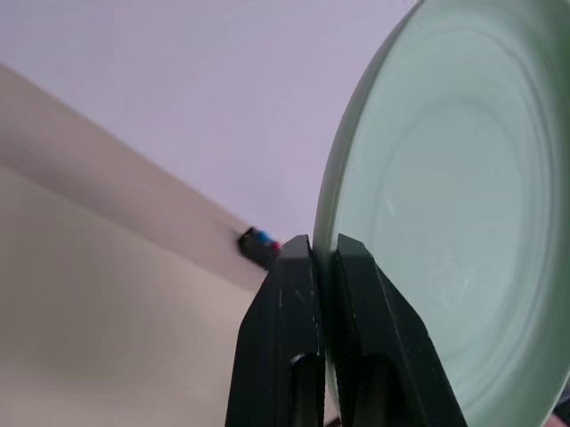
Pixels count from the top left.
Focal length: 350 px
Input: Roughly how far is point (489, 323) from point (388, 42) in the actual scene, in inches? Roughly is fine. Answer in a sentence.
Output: The distance separating point (489, 323) and point (388, 42) is roughly 6 in.
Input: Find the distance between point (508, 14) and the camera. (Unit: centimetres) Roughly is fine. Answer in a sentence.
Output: From where the picture was taken, point (508, 14) is about 13 cm away.
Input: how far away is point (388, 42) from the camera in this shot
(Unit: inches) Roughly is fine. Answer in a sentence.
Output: From the lens, point (388, 42) is about 3 in away.
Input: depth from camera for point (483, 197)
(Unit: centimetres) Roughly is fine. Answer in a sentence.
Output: Measured from the camera, point (483, 197) is 15 cm away.
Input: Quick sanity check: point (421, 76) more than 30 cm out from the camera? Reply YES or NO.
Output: NO
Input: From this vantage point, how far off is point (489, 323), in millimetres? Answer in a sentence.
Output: The camera sees point (489, 323) at a depth of 168 mm.
